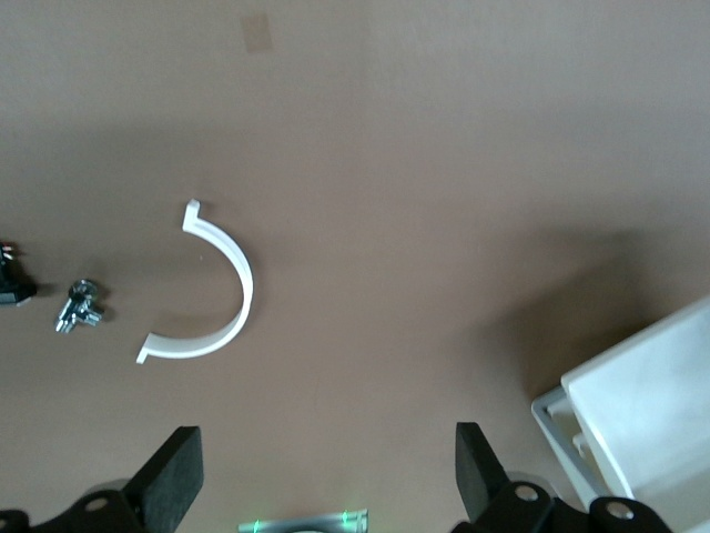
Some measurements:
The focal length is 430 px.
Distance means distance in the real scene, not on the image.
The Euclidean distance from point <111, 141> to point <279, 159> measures 154 mm.
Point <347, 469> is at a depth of 608 mm.
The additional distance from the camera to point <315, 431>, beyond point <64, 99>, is 194 mm.
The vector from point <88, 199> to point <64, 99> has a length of 90 mm.
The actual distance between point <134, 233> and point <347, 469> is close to 420 mm.
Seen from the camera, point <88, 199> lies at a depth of 415 mm.
